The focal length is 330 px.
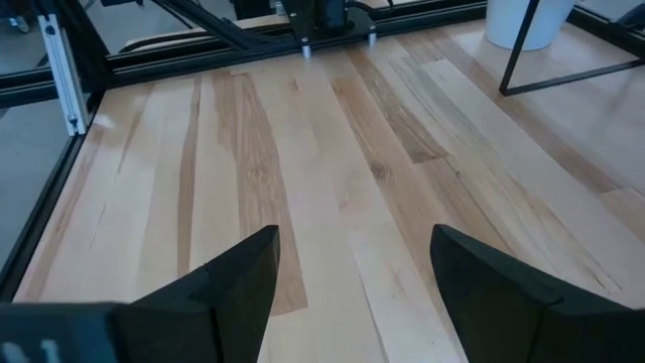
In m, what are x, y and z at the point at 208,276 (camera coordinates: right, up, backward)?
(-0.025, -0.020, -0.068)

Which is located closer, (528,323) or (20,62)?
(528,323)

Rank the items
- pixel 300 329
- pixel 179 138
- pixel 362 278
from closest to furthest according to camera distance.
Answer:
pixel 300 329 < pixel 362 278 < pixel 179 138

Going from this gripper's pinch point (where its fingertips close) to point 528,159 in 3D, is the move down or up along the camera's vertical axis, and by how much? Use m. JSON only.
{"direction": "up", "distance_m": 0.042}

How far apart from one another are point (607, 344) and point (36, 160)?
511 mm

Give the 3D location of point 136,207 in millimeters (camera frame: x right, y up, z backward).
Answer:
(-189, -24, -320)

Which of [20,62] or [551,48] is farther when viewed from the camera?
[20,62]

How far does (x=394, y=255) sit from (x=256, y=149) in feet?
0.633

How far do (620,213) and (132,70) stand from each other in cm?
61.0

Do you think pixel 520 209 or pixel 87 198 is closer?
pixel 520 209

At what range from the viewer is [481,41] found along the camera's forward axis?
49.3 cm

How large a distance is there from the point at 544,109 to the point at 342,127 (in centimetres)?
23.5

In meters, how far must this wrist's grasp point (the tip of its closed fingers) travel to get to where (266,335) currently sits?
0.158

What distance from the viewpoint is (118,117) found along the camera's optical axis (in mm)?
432

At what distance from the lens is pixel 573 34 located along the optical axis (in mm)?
484

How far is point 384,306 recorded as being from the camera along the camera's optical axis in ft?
0.775

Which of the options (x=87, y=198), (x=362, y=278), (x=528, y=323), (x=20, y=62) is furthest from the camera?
(x=20, y=62)

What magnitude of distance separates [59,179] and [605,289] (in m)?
0.514

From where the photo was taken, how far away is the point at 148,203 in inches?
12.67

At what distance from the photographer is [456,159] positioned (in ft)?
1.083

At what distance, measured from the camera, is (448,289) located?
0.093m

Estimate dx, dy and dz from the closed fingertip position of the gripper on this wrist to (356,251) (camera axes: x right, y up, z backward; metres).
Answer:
(0.013, -0.037, -0.159)

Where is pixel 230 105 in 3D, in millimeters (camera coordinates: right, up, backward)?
(-129, 103, -430)

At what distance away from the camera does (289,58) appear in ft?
1.657

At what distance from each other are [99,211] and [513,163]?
412 millimetres

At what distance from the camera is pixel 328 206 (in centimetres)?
30.2

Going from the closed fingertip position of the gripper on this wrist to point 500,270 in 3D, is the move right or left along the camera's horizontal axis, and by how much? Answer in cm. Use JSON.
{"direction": "right", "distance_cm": 2.8}
